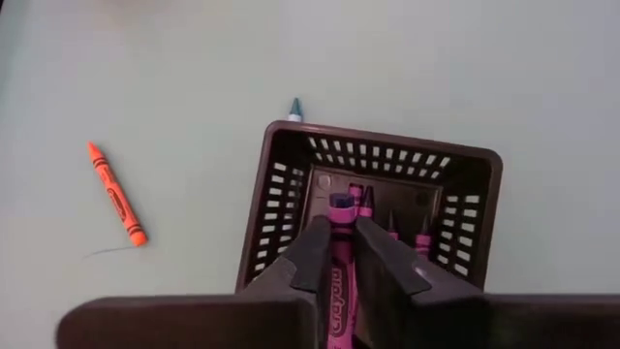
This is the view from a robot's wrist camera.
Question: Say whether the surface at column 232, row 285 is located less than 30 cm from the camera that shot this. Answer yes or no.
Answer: Yes.

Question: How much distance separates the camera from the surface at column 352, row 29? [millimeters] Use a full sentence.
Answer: The z-distance from the camera to the surface at column 352, row 29 is 220 mm.

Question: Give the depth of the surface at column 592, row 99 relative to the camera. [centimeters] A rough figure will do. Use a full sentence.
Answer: In this image, the depth of the surface at column 592, row 99 is roughly 19 cm.

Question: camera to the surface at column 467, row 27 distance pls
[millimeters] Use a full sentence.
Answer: The depth of the surface at column 467, row 27 is 206 mm.

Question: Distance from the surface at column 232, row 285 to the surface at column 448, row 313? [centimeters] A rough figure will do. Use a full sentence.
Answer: The actual distance between the surface at column 448, row 313 and the surface at column 232, row 285 is close to 18 cm.

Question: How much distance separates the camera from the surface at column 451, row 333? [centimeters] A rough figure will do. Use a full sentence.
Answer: The camera sees the surface at column 451, row 333 at a depth of 5 cm.

